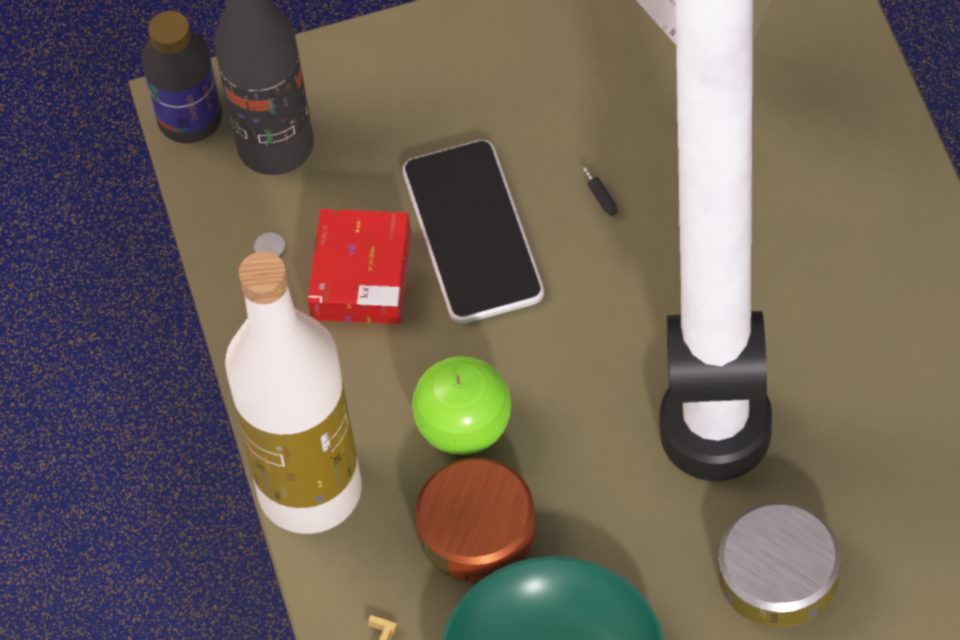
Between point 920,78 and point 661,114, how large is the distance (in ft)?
3.493

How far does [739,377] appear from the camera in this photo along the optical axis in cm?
225.5

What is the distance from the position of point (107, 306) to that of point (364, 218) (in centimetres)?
103.3

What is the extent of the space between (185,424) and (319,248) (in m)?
0.950

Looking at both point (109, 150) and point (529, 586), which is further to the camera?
point (109, 150)

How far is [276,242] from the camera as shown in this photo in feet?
8.143

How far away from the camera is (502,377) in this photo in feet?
7.919

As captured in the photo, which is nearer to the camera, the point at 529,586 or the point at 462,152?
the point at 529,586

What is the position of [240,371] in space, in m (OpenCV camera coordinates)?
(-0.160, 0.034, 2.194)

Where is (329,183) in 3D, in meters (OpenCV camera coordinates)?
(-0.115, -0.104, 2.509)

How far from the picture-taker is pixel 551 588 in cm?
230.8

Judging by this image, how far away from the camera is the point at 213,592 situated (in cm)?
326.6

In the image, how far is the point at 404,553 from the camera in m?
2.345

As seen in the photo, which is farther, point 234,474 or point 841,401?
point 234,474

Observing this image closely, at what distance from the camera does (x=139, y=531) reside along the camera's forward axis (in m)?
3.305

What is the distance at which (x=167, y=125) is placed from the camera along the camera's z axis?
8.267ft

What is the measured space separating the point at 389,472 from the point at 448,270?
0.171 meters
